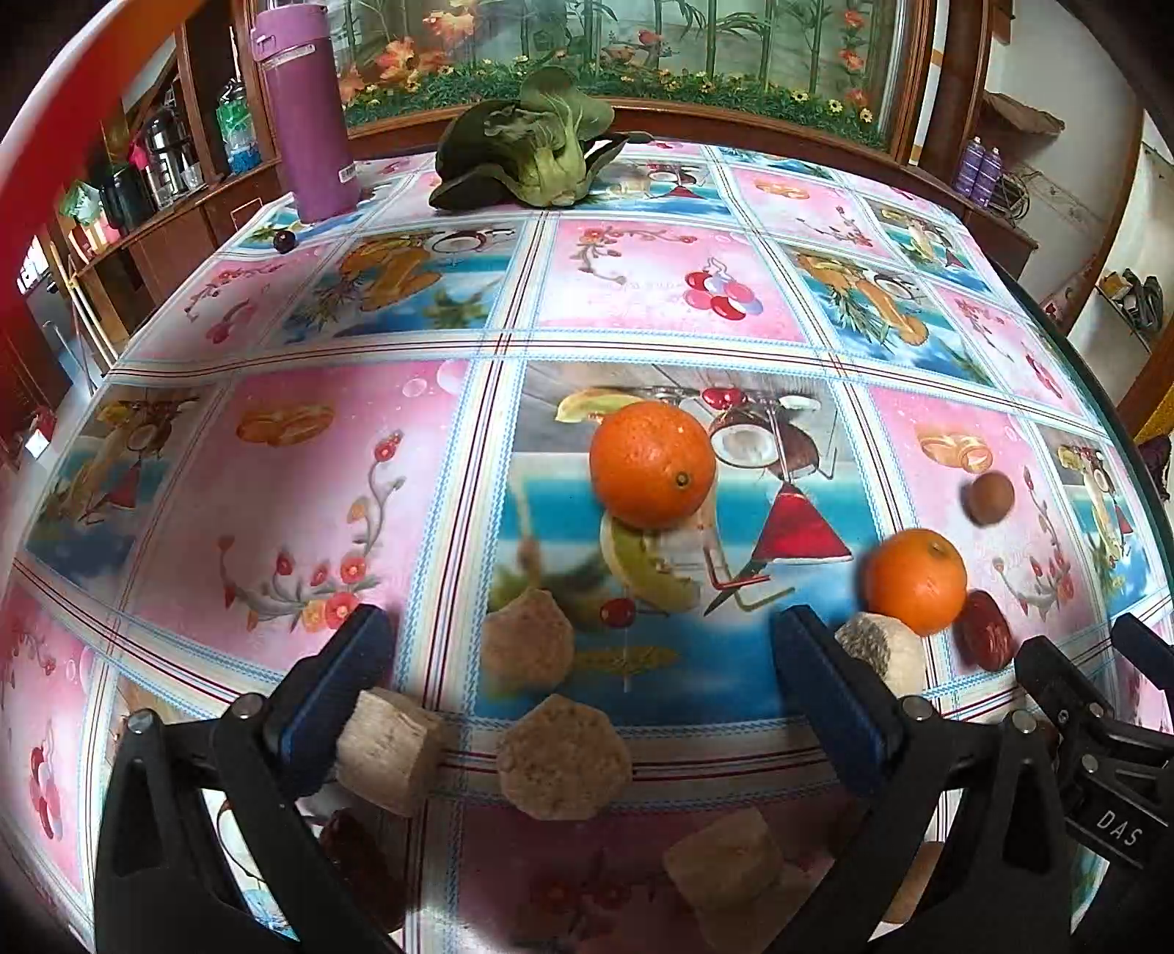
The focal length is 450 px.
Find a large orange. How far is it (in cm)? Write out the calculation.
Location: (654, 465)
Endpoints: (631, 404), (671, 524)
Span in the image = √((671 − 631)² + (524 − 404)²) = 126 px
True span ≈ 3.2 cm
Depth = focal length × true span / span in the image = 450 × 3.2 / 126 = 11.4 cm
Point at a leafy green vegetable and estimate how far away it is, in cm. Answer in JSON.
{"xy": [527, 147], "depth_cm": 22.3}
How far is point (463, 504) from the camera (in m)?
0.133
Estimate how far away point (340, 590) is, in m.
0.116
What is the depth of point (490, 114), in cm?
19.9
